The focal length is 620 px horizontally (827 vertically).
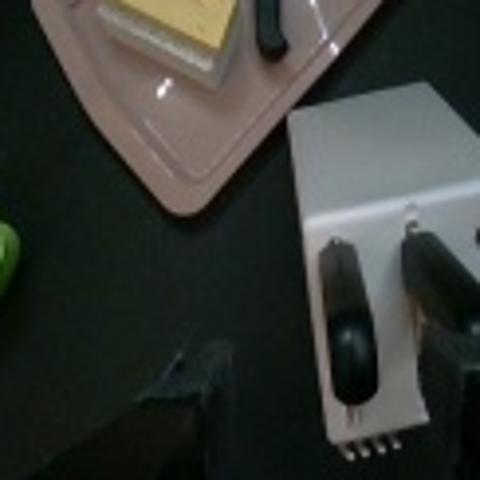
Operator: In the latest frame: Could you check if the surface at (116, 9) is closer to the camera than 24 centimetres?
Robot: no
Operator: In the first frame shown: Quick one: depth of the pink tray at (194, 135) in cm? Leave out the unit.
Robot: 37.0
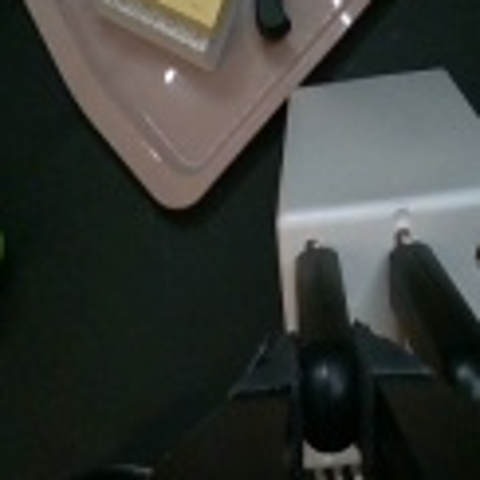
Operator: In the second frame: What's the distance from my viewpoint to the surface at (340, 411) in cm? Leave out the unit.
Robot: 12.1
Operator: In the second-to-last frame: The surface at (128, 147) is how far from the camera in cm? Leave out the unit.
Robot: 37.6
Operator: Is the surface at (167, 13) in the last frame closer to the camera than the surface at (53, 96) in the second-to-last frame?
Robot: yes
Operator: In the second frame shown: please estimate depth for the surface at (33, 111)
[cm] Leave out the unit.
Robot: 37.0
